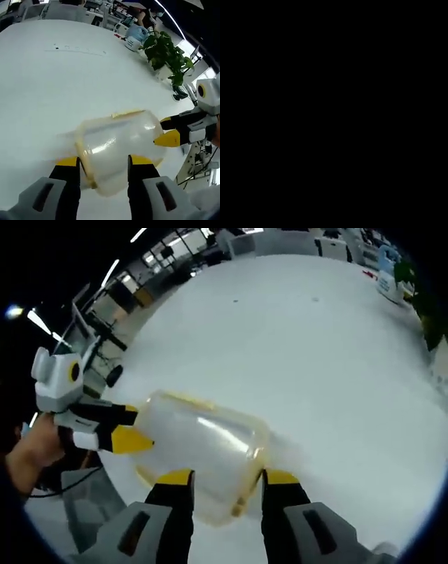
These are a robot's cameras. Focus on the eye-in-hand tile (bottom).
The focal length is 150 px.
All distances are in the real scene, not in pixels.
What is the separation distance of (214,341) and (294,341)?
0.532 feet

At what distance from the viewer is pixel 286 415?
18.3 cm

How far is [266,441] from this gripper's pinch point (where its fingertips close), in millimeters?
66

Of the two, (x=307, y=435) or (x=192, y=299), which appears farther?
(x=192, y=299)

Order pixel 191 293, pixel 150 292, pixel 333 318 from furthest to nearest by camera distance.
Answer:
pixel 150 292 > pixel 191 293 > pixel 333 318

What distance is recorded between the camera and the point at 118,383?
42.9 cm

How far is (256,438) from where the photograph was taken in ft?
0.611

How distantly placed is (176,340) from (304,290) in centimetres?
37.7

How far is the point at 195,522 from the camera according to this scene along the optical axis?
16.4 centimetres

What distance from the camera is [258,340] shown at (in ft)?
0.829

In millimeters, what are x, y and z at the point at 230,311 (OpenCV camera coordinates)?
(9, -224, 329)

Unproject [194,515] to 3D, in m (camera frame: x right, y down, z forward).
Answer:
(-0.047, 0.174, 0.170)

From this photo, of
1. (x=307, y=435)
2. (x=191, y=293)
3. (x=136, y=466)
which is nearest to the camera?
(x=307, y=435)

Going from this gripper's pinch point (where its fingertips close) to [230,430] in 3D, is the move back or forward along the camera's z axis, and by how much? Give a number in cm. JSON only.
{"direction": "forward", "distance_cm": 7.7}

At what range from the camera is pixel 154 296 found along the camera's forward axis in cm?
311.5

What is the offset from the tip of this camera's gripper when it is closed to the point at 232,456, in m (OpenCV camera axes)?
(-0.004, 0.019, 0.057)

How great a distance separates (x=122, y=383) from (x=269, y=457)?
1.609ft

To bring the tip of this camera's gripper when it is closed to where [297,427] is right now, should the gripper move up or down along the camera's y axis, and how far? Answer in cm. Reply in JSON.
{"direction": "up", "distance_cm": 2.1}

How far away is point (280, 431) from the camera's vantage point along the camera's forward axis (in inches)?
7.01

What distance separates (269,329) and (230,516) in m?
0.317

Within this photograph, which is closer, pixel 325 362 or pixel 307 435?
pixel 307 435

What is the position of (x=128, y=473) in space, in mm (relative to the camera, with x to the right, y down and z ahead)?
(-222, 167, 252)

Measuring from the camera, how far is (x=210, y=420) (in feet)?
0.729

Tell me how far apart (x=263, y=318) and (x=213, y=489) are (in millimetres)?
328

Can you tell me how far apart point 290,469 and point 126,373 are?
54.2 cm

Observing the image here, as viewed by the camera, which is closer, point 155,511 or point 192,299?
point 155,511

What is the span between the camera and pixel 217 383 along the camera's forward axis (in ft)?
0.810
